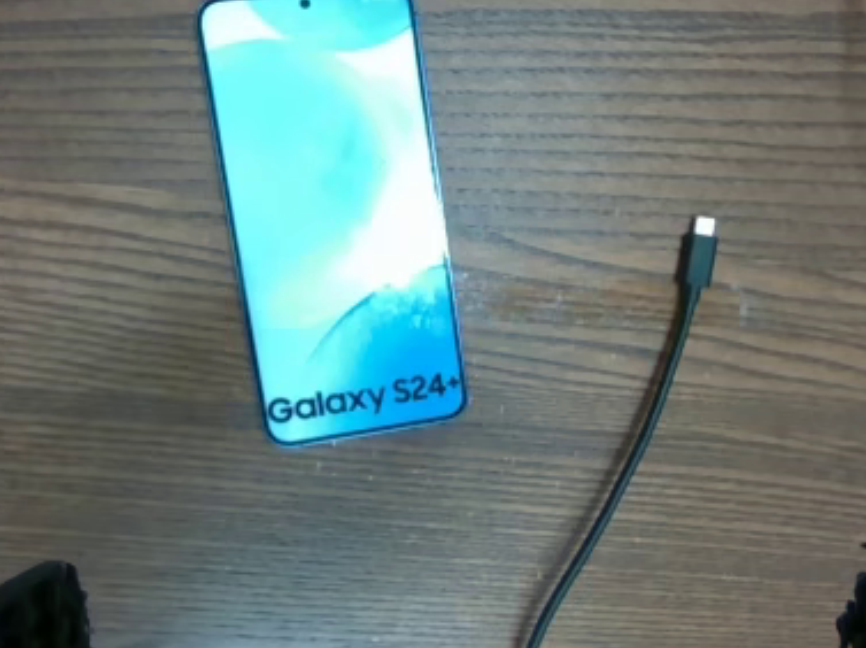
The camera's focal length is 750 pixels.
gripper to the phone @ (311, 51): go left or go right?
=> left
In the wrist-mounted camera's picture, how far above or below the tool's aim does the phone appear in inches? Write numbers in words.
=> up: two inches
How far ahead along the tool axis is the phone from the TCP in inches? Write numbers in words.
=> eight inches
